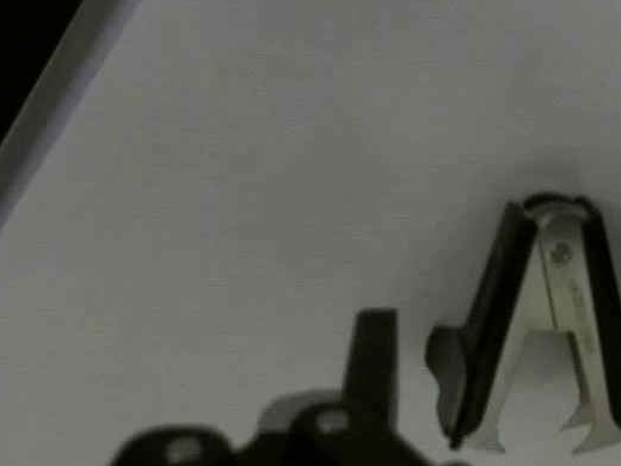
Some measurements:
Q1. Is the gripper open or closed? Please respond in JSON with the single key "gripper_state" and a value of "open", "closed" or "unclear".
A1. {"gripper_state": "unclear"}

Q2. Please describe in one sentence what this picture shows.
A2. A staple remover with black grips and metal jaws rests on a plain, pale surface, with dark parts of a gripper visible at the bottom edge of the dimly lit image.

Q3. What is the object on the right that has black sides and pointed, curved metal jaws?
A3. A staple remover

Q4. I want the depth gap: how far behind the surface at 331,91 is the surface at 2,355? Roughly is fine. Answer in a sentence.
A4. Depth difference is 4 cm.

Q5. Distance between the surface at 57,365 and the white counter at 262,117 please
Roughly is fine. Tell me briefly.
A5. Estimated: 8 cm.

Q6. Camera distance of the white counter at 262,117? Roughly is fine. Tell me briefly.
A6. 16 cm, roughly.

